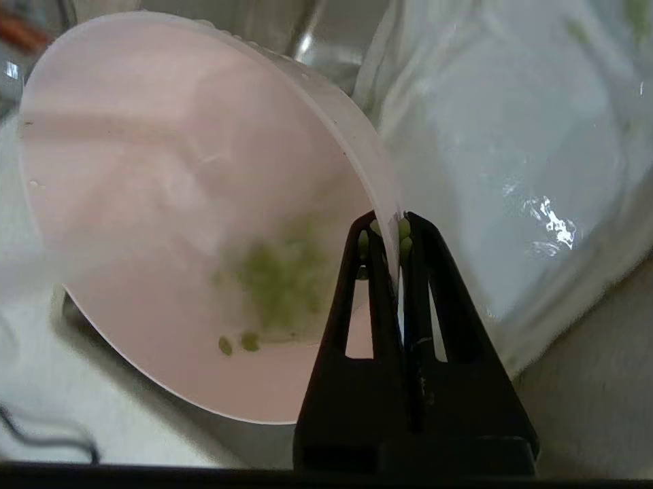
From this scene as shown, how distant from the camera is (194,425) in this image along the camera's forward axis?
1.292 ft

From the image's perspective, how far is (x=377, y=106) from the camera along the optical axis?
0.430m

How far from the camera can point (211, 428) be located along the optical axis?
392 millimetres

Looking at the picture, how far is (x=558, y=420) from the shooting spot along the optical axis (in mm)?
355

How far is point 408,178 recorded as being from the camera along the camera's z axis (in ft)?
1.426

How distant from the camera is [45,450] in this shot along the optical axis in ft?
1.581

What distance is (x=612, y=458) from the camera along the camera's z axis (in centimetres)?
27.5
